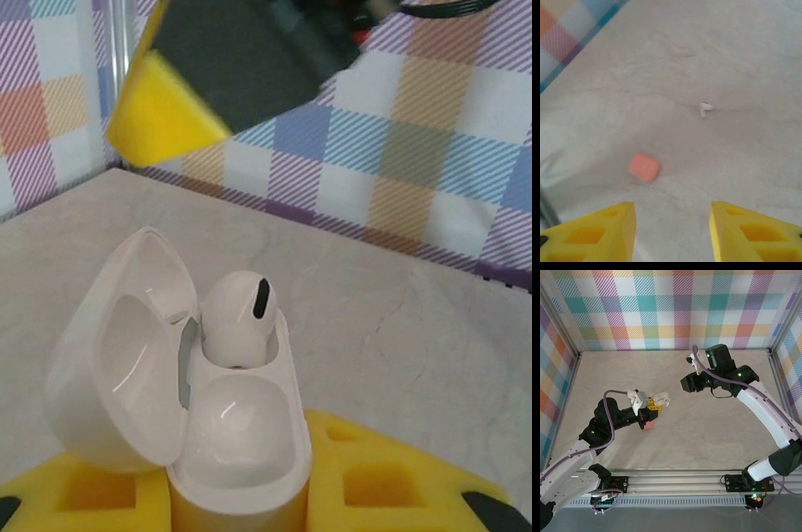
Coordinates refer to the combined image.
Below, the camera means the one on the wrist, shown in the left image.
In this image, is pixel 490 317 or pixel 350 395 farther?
pixel 490 317

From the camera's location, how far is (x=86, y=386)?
0.057 meters

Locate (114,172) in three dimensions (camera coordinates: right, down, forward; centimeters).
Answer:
(-27.2, -16.7, 85.7)

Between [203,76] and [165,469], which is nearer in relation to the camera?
[165,469]

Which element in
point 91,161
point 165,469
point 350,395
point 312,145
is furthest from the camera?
point 91,161

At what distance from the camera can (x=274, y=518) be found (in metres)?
0.062

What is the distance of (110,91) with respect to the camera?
84.0cm

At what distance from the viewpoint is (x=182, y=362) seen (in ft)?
0.276

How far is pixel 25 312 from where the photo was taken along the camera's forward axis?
1.737 ft

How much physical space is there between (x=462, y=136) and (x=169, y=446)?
0.712 meters

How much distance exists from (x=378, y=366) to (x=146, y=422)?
0.481 m

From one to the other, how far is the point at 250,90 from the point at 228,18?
2.1 centimetres

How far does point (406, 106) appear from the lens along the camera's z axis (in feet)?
2.286

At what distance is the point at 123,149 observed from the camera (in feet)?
0.535

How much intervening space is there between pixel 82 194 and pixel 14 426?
1.497 ft

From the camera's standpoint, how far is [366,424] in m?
0.454

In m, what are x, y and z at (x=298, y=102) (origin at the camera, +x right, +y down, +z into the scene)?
(0.010, -0.052, 0.155)
